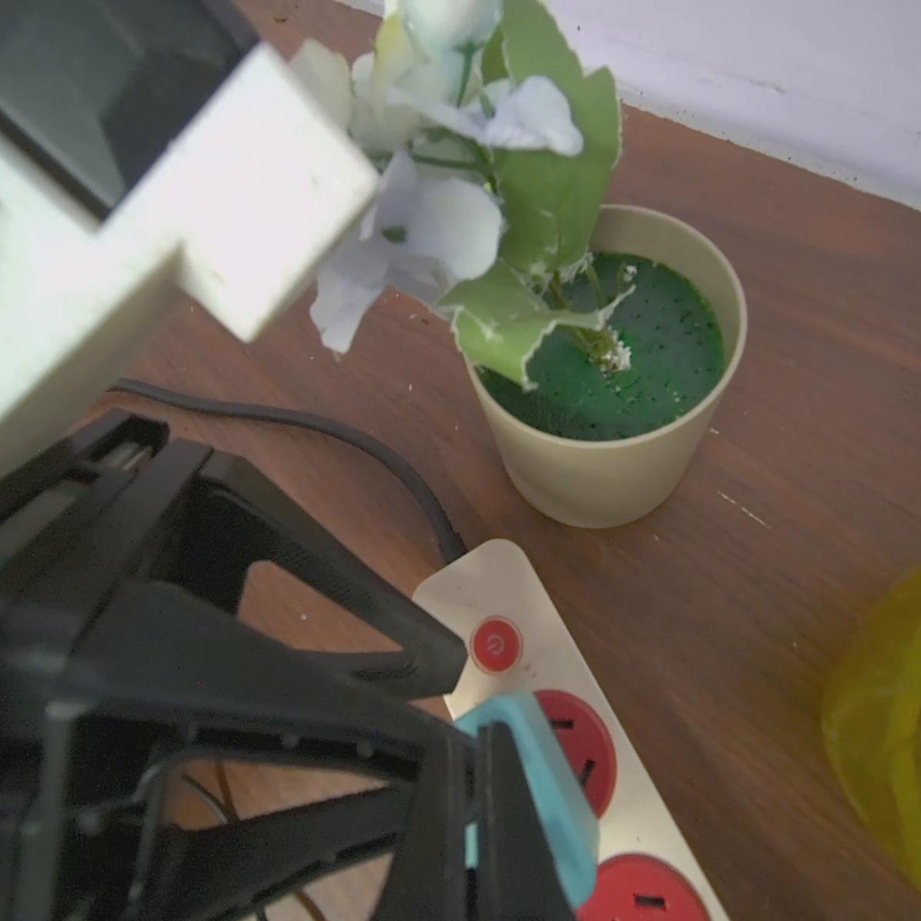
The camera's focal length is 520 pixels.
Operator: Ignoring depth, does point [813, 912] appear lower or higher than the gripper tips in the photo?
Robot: lower
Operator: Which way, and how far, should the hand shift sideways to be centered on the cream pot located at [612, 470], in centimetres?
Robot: 5.0cm right
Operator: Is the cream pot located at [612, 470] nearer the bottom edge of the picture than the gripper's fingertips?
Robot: no
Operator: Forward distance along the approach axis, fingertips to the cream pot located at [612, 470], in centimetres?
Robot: approximately 7.9cm
